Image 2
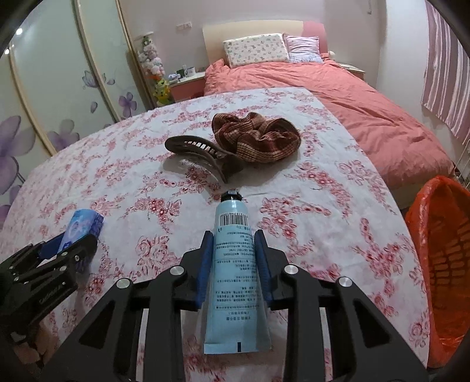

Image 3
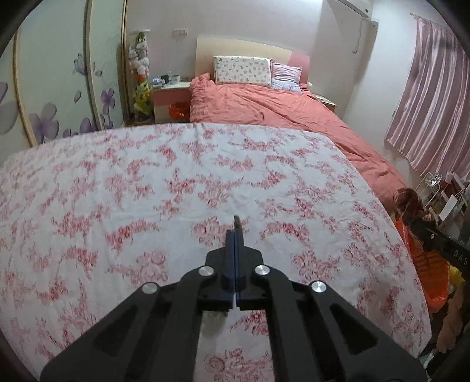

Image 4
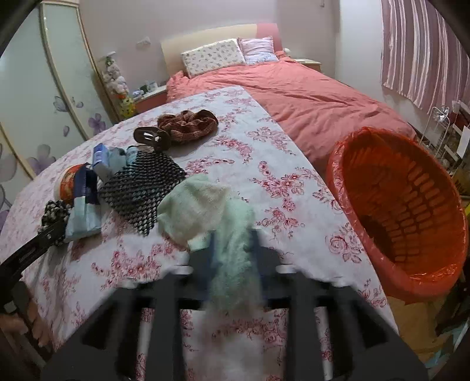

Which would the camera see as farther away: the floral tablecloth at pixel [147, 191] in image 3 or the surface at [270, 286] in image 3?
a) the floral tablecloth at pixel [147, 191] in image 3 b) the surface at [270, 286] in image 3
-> a) the floral tablecloth at pixel [147, 191] in image 3
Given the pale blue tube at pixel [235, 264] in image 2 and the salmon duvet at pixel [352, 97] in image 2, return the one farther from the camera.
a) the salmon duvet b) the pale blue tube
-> a) the salmon duvet
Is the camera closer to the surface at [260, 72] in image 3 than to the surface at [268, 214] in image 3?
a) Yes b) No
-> b) No
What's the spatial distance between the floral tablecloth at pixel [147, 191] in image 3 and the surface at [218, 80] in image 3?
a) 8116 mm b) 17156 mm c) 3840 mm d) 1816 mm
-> d) 1816 mm
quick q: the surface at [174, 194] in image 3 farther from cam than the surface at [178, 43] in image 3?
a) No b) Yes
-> a) No
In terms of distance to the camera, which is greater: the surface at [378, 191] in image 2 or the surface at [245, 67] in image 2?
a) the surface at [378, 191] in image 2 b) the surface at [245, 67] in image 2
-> b) the surface at [245, 67] in image 2
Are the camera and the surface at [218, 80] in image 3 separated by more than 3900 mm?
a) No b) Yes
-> a) No
